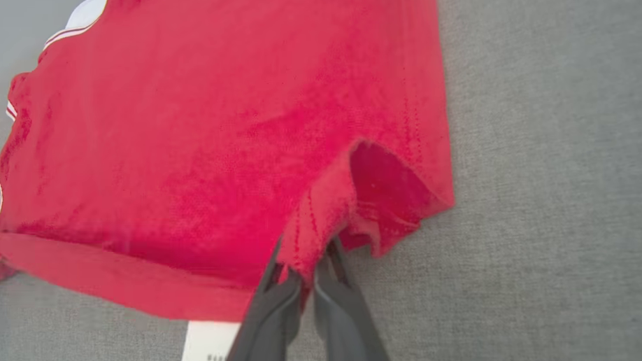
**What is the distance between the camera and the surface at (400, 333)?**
Approximately 129 millimeters.

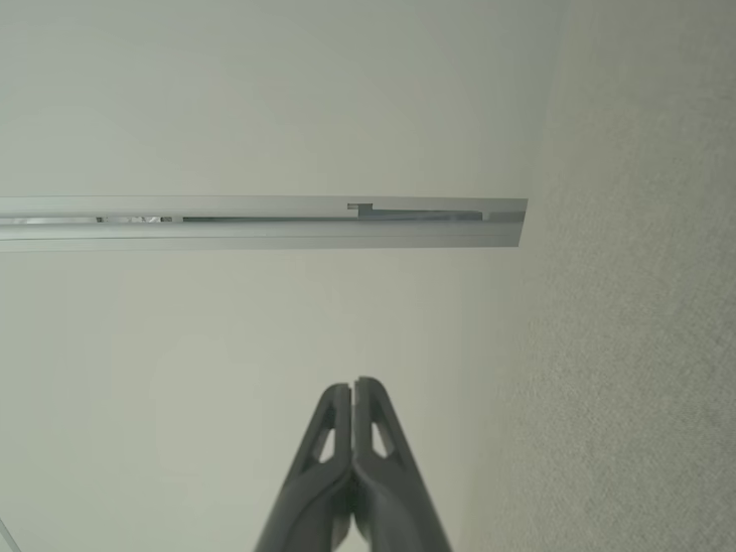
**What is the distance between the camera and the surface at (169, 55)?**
Approximately 549 millimeters.

